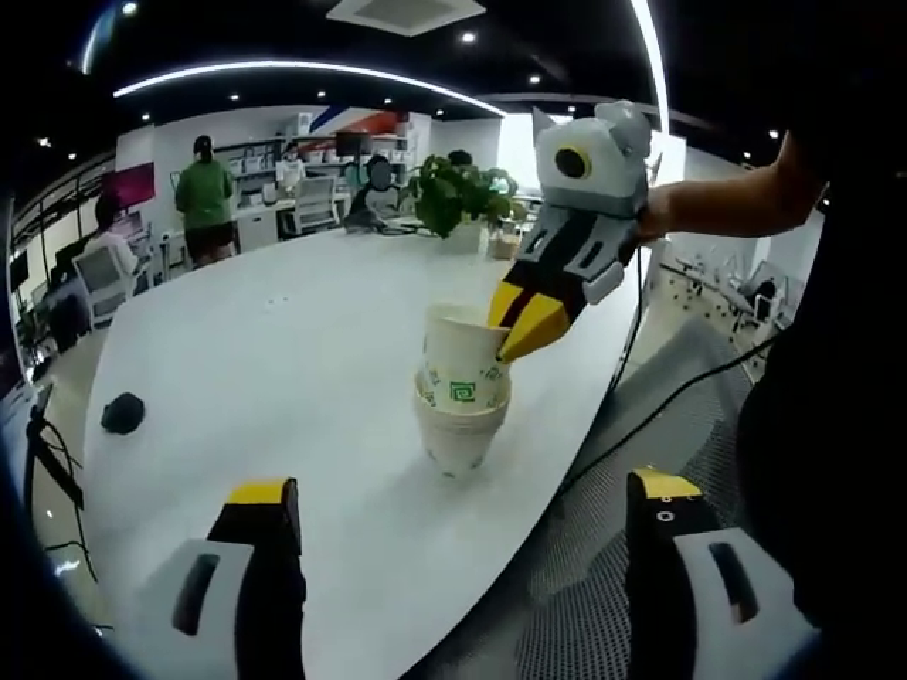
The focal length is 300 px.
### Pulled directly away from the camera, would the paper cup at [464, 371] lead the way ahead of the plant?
no

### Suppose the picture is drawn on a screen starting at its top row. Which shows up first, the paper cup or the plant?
the plant

